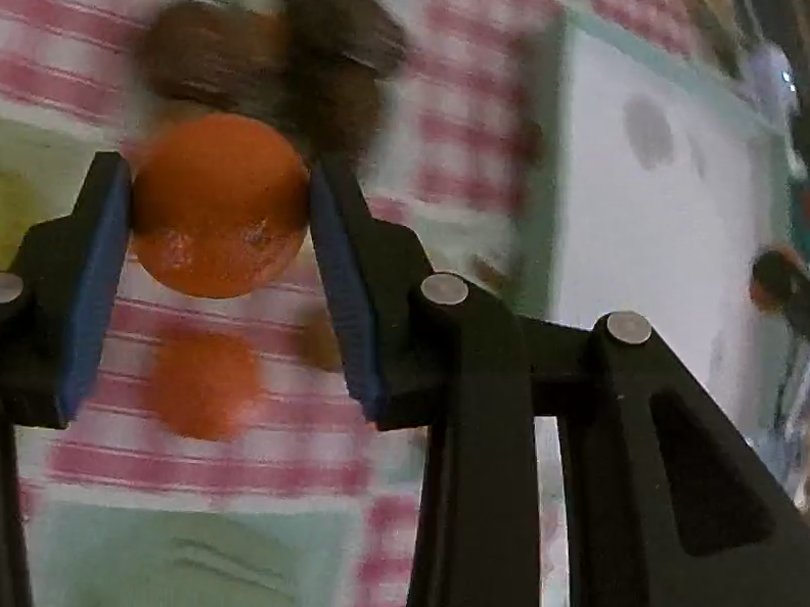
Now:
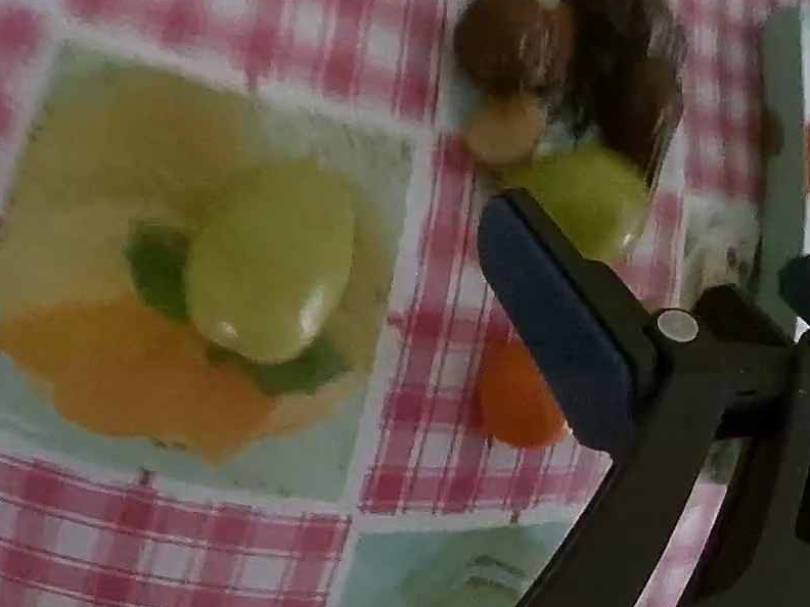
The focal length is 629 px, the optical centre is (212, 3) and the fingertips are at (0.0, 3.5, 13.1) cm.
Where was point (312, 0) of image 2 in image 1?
[7, 11]
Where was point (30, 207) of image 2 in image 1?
out of view
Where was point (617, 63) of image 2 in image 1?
[326, 73]
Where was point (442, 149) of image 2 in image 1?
[120, 152]
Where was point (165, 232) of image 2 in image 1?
out of view
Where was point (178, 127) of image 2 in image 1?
out of view
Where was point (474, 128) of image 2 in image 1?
[154, 134]
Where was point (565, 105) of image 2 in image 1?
[271, 114]
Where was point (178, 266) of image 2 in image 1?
out of view
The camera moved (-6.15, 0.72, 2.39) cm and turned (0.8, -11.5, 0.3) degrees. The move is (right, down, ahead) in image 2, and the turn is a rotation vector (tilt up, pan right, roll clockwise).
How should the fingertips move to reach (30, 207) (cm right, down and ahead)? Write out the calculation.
Same point in image 1: out of view, so can't triangulate
Depth by eye: about 15.9 cm
Right of the camera: about -4.9 cm
Down from the camera: about 5.5 cm
From the fingertips = (right, down, depth) - fingertips = (-4.9, 5.5, 15.9) - (0.0, 3.5, 13.1) = (-4.9, 2.0, 2.8) cm
Is that point where the fingertips would close? no
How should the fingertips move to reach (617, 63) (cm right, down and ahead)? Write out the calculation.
Same point in image 1: (326, 73)
Lens distortion: too large to triangulate
Depth by eye: about 18.9 cm
Right of the camera: about 14.3 cm
Down from the camera: about 2.1 cm
From the fingertips = (right, down, depth) - fingertips = (14.3, 2.1, 18.9) - (0.0, 3.5, 13.1) = (14.3, -1.4, 5.8) cm
Is that point where the fingertips would close? no
